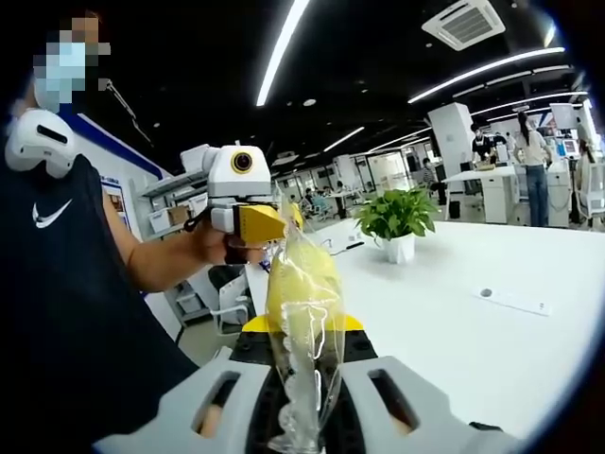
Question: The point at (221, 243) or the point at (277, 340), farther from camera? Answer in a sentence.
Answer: I think the point at (221, 243).

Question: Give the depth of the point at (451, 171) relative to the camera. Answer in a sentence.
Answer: It's roughly 4162 mm from the lens.

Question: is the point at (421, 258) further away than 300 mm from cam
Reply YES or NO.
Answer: YES

